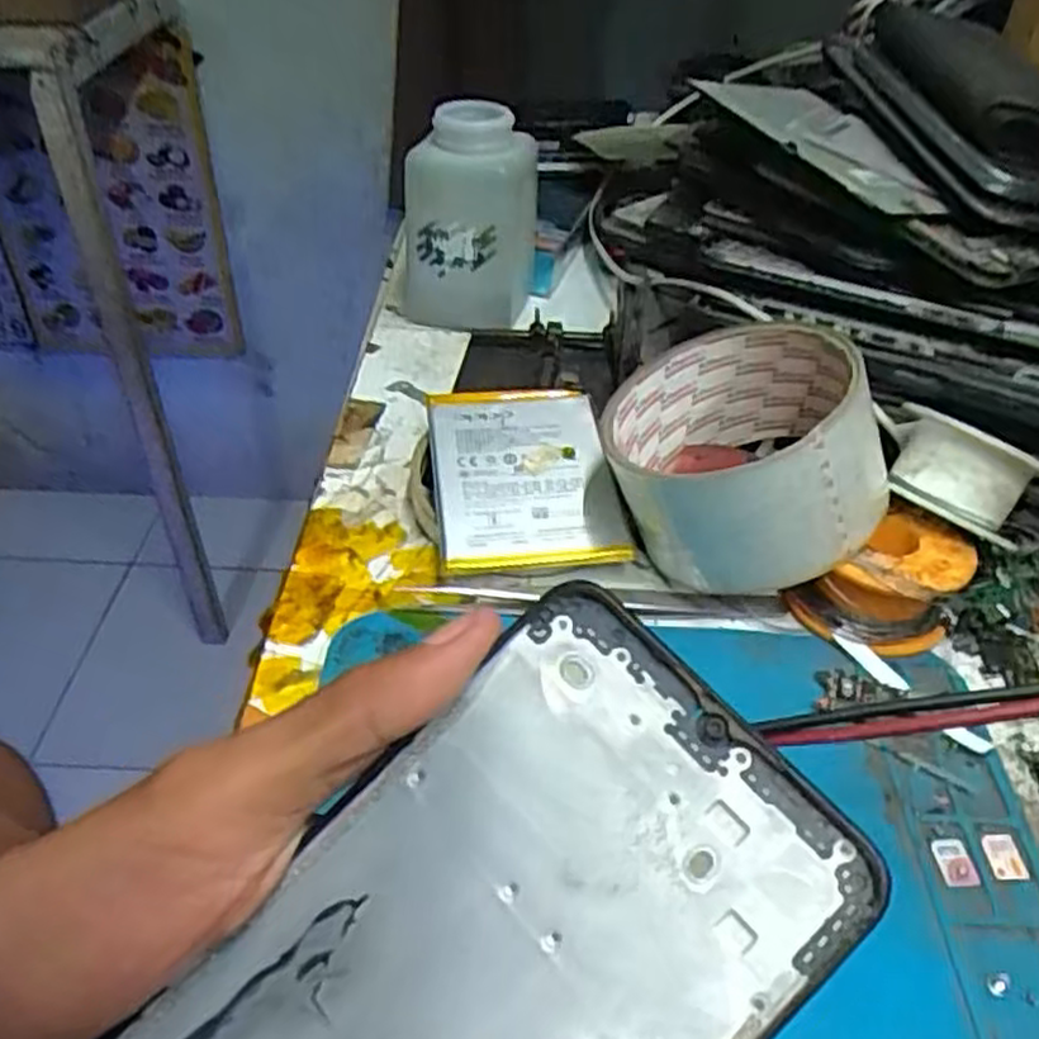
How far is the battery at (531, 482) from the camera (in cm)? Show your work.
Edge pixels: (432, 484), (615, 484)
Real size ≈ 6.6 cm
Size in the image = 615 - 432 = 183 px
Focal length ≈ 900 px
Distance = focal length * real size / size in the image = 900 * 6.6 / 183 = 32.5 cm
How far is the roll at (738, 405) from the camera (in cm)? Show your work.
Edge pixels: (605, 457), (884, 457)
Real size ≈ 9.2 cm
Size in the image = 884 - 605 = 279 px
Distance = focal length * real size / size in the image = 900 * 9.2 / 279 = 29.7 cm
